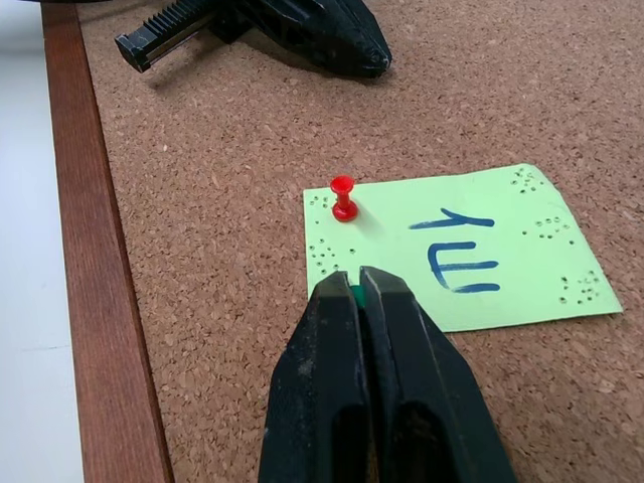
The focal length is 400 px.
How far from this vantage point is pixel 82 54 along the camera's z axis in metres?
0.184

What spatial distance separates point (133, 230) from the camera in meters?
0.127

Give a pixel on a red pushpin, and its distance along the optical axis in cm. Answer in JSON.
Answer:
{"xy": [343, 199], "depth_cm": 11.6}

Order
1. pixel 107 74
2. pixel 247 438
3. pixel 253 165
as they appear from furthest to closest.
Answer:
pixel 107 74, pixel 253 165, pixel 247 438

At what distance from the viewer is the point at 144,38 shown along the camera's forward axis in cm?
15.1

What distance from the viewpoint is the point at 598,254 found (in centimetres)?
11.1

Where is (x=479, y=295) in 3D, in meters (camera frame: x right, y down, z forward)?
(0.044, 0.014, 0.106)

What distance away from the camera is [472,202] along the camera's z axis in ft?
0.401

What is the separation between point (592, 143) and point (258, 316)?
12.3 centimetres

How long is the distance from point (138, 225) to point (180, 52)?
0.098 m

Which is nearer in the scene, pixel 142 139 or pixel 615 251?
pixel 615 251

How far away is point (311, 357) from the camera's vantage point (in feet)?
0.218

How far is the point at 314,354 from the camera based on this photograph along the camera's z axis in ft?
0.219

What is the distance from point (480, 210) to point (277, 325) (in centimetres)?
7.0

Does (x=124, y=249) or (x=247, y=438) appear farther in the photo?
(x=124, y=249)

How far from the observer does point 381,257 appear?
0.115 meters

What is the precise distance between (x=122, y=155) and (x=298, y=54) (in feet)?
0.256

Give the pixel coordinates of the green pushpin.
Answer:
[358,293]

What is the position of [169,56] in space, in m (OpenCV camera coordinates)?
(-0.067, -0.084, 0.180)
